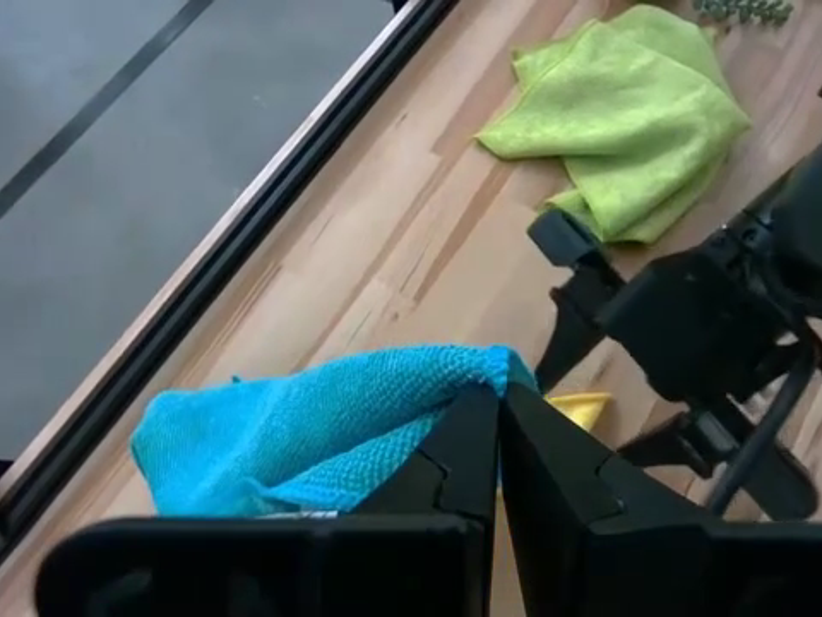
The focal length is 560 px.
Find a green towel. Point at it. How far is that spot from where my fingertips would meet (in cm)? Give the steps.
Where the fingertips would meet: pixel (507, 410), depth ≈ 11.0 cm
Green towel: pixel (629, 110), depth ≈ 42.0 cm
Forward = object depth - fingertip depth = 42.0 - 11.0 = 31.0 cm
Right of the fingertips ≈ 12.2 cm
Down from the fingertips ≈ -17.3 cm
Straight-line distance = √(forward² + right² + down²) = √(31.0² + 12.2² + (-17.3)²) = 37.5 cm
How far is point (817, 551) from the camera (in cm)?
3.5
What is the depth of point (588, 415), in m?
0.376
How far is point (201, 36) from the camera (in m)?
1.703
